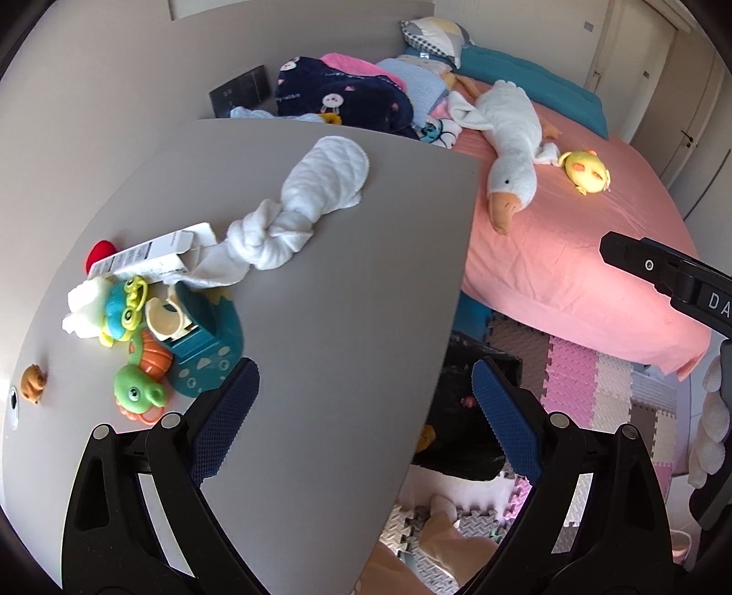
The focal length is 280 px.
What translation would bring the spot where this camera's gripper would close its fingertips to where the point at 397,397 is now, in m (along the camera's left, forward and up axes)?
(-0.020, 0.043, -0.034)

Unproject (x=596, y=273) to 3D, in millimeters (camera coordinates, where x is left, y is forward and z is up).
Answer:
(-702, 656, 54)

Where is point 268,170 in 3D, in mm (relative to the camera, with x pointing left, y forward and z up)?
(113, 287, 137)

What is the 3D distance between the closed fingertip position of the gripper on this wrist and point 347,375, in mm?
56

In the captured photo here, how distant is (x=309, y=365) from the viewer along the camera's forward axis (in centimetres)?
18.3

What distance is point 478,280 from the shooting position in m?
0.872

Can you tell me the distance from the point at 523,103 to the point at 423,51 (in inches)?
34.21

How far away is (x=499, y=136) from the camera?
2.426 ft

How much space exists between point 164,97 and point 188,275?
404 millimetres

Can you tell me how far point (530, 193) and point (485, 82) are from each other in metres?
1.196

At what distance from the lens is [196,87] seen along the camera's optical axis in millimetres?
343

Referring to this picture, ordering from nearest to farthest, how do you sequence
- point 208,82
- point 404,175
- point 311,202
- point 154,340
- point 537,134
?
point 154,340 → point 311,202 → point 404,175 → point 208,82 → point 537,134

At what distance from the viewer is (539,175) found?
770mm

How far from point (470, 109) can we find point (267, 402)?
103.9 centimetres

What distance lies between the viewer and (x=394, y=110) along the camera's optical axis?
0.462 metres

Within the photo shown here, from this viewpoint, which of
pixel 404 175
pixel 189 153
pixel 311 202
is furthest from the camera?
pixel 189 153

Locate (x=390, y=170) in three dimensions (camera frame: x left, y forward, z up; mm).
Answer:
(-24, 287, 130)

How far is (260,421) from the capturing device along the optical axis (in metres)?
0.161

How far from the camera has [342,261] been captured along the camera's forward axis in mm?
225

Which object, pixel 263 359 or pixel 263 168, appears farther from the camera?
pixel 263 168

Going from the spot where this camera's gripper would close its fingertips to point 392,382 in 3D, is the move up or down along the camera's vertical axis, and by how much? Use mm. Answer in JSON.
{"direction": "down", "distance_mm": 25}

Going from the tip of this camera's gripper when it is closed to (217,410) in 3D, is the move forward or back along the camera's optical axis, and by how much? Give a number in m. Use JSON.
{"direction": "back", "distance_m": 0.056}

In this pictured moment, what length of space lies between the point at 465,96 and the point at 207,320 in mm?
1445

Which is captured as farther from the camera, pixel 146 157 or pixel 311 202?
pixel 146 157

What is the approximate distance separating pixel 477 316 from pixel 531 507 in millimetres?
1062

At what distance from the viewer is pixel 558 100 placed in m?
1.143

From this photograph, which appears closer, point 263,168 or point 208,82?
point 263,168
